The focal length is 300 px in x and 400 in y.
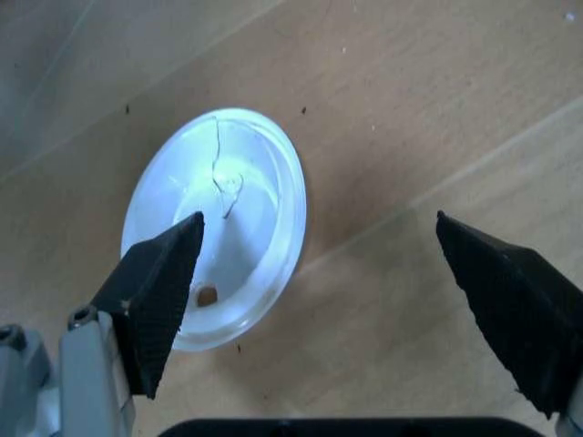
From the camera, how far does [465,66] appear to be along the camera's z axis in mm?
149

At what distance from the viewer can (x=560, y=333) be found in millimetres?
70

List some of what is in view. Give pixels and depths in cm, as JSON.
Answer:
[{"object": "floor", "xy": [410, 109], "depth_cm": 14.8}, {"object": "white disc lid", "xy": [219, 219], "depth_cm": 15.8}]

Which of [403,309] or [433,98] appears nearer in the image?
[403,309]

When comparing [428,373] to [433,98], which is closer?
[428,373]

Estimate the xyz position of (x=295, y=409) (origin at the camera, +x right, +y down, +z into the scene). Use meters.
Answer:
(0.003, 0.058, 0.120)

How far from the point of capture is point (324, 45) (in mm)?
175

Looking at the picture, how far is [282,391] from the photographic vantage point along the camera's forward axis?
0.402 ft

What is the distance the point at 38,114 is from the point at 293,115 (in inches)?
7.82

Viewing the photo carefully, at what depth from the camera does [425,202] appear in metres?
0.131

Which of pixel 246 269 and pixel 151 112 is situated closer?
pixel 246 269

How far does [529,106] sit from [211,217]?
16.0cm

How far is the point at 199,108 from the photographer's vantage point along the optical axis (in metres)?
0.183

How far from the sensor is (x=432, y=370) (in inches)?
4.36

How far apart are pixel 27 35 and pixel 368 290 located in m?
0.328

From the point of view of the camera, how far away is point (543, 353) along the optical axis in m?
0.076

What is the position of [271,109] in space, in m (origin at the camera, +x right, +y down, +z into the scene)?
(-0.010, -0.048, 0.169)

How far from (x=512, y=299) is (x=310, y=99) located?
0.386ft
